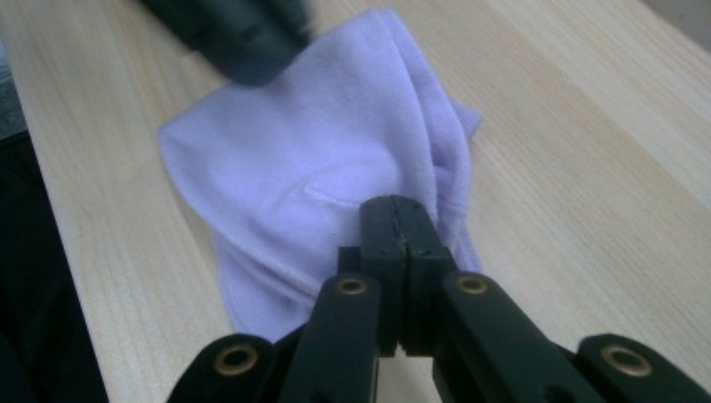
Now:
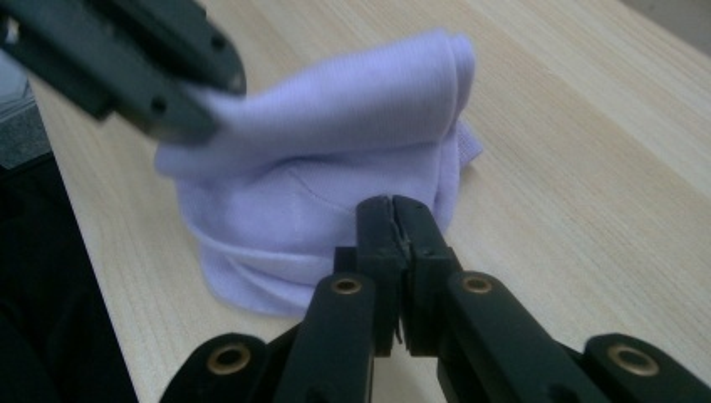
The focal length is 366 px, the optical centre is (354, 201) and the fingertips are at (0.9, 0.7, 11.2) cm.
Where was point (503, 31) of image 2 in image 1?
[523, 33]
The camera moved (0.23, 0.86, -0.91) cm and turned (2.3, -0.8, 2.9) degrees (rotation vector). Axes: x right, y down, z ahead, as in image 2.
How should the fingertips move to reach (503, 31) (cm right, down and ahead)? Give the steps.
Match in image 1: (523, 33)
Lens distortion: small
Without the rotation = (523, 33) rotated by (-2.3, 0.8, -2.9) degrees = (518, 41)
Shift in x = 518 − 503 = 15 px
Pixels from centre = 518 − 354 = 164 px
Depth = (focal length × move right − pixels from centre × move ahead) / shift = (366 × 0.23 − 164 × (-0.91)) / 15 = (84.18 − (-149.24)) / 15 = 233.42 / 15 = 15.6 cm
Right of the camera = (x − centre x) × depth / focal length = (503 − 354) × 15.6 / 366 = 6.4 cm
Down from the camera = (y − centre y) × depth / focal length = (31 − 201) × 15.6 / 366 = -7.2 cm
Offset = (right, down, depth) − fingertips = (6.4, -7.2, 15.6) − (0.9, 0.7, 11.2) = (5.5, -7.9, 4.4) cm
Is that point where the fingertips would close? no
